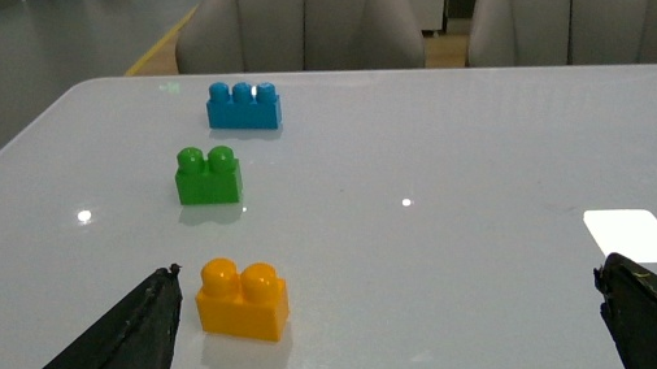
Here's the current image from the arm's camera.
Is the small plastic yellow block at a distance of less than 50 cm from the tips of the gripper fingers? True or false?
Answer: true
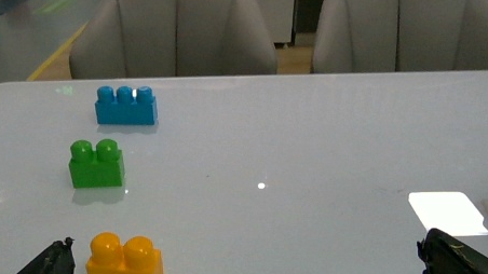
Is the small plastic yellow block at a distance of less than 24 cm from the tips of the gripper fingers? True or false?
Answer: false
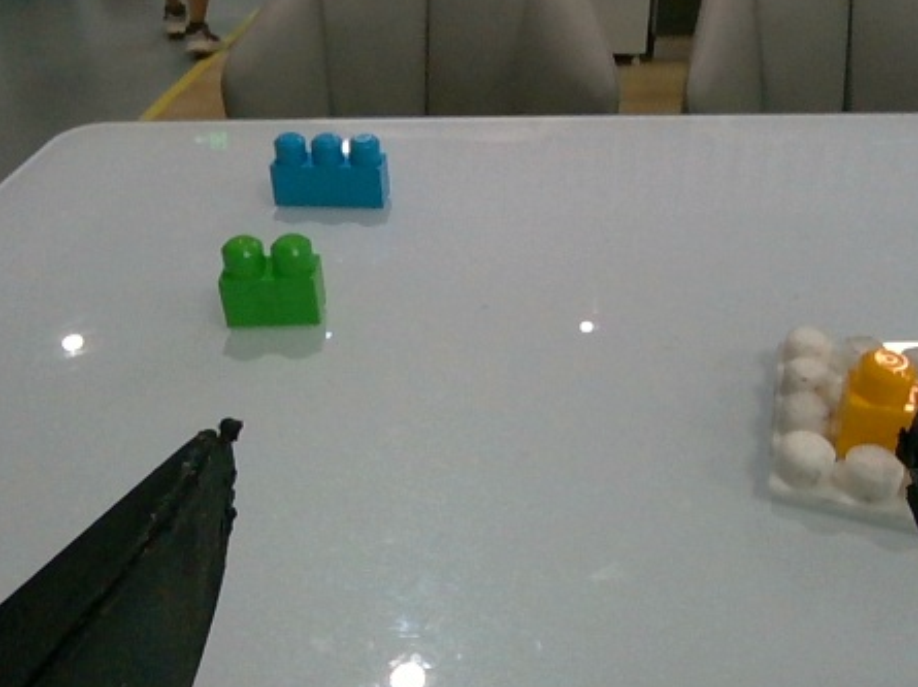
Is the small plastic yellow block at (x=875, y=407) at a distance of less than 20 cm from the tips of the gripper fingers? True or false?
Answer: false
